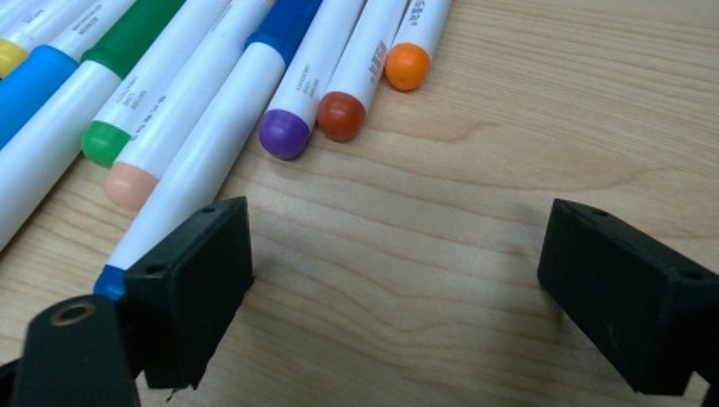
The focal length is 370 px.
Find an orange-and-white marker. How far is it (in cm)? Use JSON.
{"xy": [411, 55], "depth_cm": 12.2}
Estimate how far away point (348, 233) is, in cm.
10.7
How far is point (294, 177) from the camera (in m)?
0.12
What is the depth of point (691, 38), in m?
0.14
